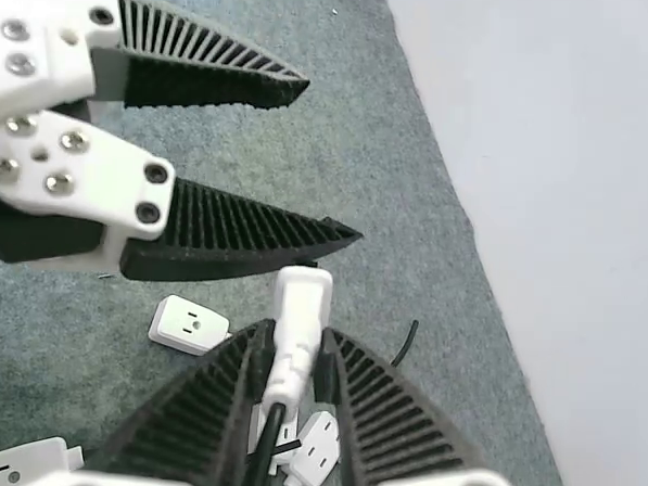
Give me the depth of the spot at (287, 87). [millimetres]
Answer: 163 mm
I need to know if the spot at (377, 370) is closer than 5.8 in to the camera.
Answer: yes
